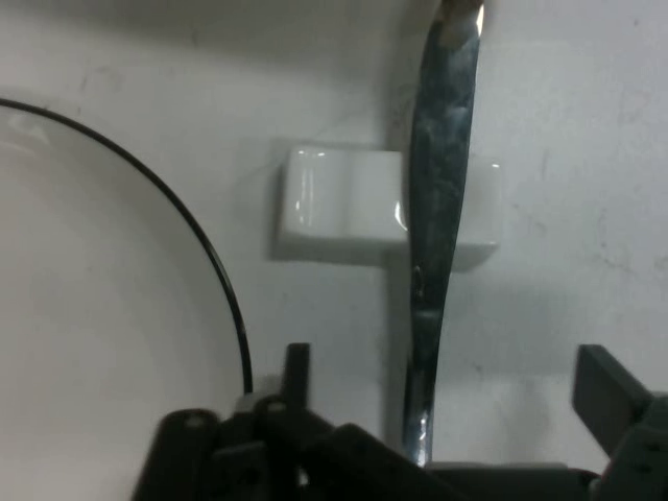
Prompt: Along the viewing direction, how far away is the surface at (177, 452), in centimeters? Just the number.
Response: 11.2

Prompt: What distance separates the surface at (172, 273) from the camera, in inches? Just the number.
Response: 8.2

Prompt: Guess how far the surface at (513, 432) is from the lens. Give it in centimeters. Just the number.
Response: 20.6

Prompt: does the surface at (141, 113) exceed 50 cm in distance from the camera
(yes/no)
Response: No.

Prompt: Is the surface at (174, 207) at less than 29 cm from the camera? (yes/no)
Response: Yes.

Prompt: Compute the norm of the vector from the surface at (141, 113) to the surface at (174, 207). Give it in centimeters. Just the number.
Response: 4.2

